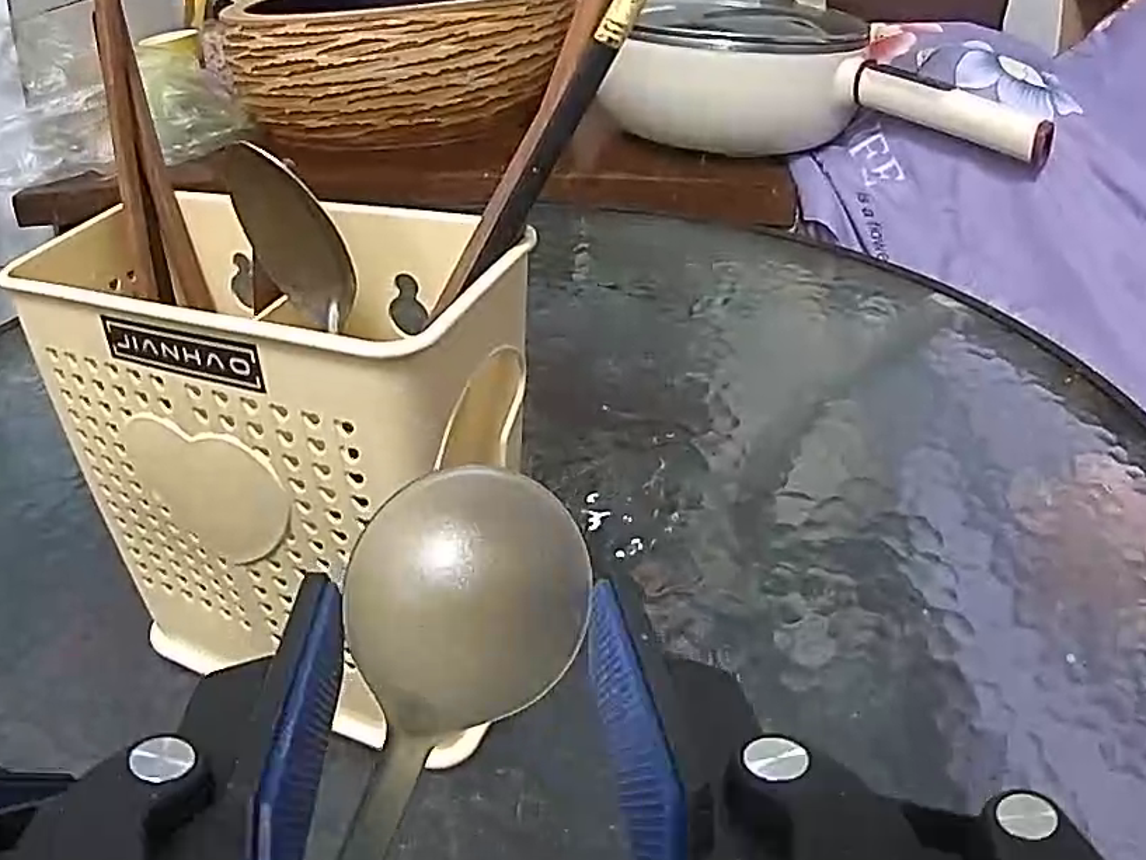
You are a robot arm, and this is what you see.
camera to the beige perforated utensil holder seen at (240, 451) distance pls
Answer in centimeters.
20.6cm
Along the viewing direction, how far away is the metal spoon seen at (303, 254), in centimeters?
22.5cm
